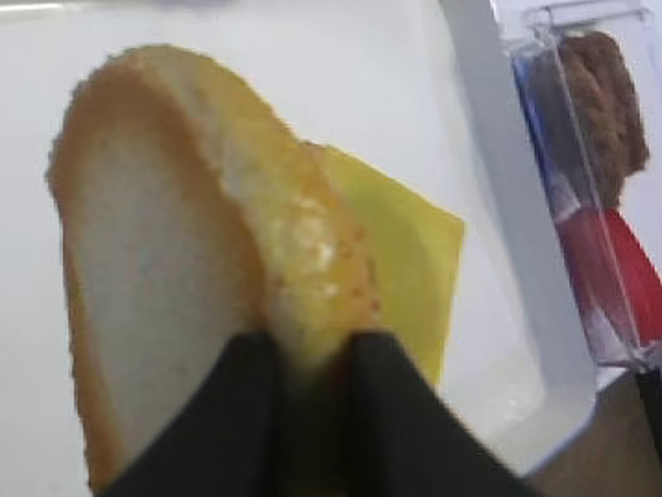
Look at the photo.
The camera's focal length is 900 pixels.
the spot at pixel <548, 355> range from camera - 48.1 cm.
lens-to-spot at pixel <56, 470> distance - 28.0 cm.
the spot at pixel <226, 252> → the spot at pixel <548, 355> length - 39.1 cm.
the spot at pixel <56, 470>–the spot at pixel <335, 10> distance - 23.4 cm.
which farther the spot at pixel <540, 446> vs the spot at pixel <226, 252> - The spot at pixel <540, 446>.
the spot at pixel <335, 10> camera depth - 40.7 cm.
